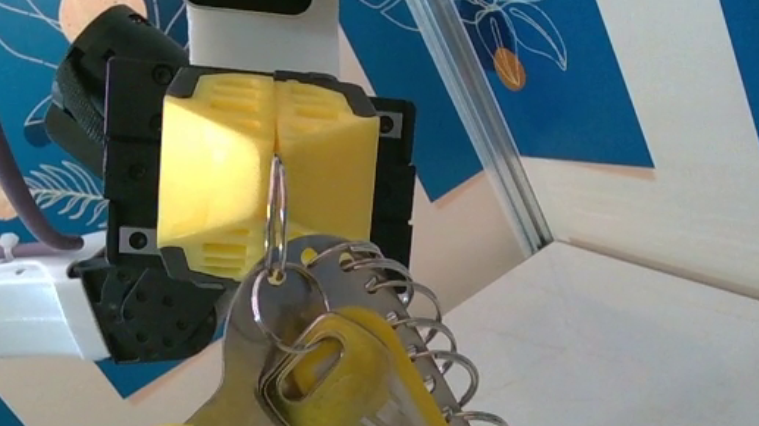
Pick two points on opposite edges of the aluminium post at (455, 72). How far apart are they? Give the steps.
Real size ≈ 5.2 cm
Opposite edges: (442, 78), (477, 63)
Apparent size = √((477 - 442)² + (78 - 63)²) = 38 px
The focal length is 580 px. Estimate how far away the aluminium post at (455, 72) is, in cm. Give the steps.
Distance from the camera = focal length × real size / apparent size = 580 × 5.2 / 38 = 79.4 cm
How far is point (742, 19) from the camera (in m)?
0.439
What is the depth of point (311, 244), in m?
0.116
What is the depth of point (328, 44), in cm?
19.0
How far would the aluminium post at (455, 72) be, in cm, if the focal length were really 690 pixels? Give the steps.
Distance from the camera = focal length × real size / apparent size = 690 × 5.2 / 38 = 94.4 cm
